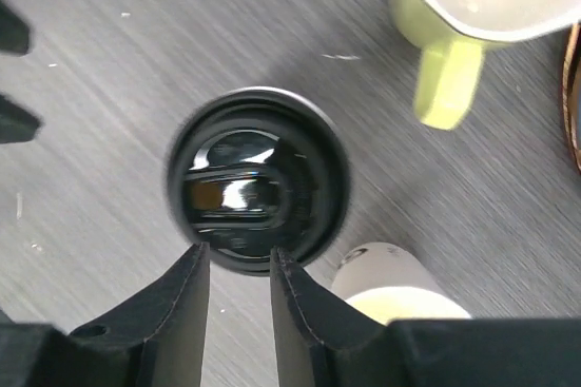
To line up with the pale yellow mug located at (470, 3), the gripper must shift right.
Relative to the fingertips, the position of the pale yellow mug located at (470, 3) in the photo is higher.
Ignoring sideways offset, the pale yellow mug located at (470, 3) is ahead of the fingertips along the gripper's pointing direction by 171 millimeters.
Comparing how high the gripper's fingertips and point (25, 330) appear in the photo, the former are higher.
